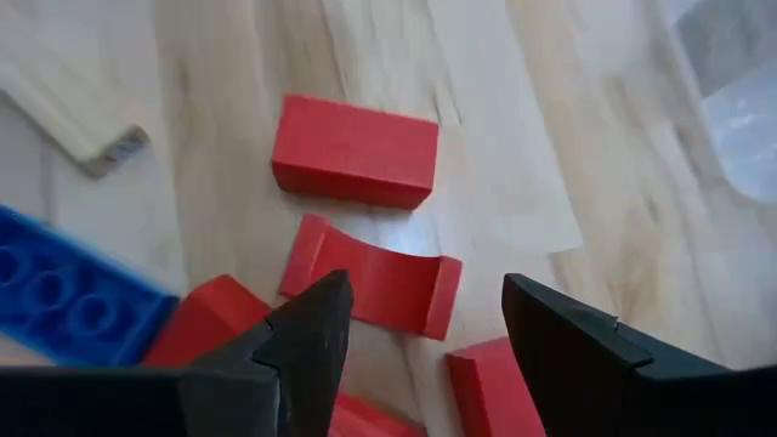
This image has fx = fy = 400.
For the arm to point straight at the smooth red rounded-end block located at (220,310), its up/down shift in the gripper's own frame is 1.9 centimetres down.
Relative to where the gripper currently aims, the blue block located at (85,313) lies 11.3 centimetres left and 1.8 centimetres down.
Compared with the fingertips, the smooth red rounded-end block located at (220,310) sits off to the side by 7.0 centimetres left.
